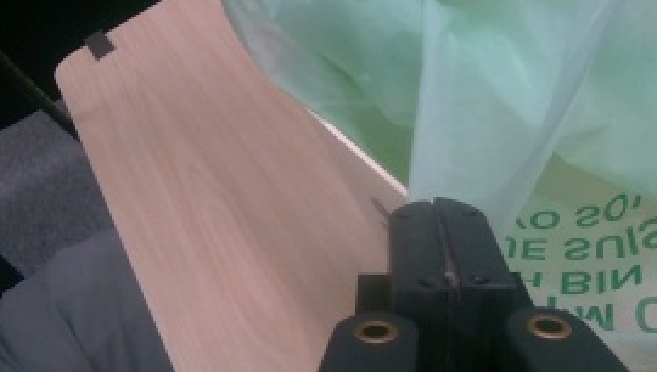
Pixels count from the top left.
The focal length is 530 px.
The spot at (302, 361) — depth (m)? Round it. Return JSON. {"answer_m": 0.29}
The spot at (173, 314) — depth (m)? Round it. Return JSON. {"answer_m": 0.33}
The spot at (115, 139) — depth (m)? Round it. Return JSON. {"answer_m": 0.45}
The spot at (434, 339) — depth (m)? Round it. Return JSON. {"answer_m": 0.08}
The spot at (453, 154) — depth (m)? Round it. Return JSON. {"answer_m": 0.15}
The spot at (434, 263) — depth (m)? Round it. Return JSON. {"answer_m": 0.09}
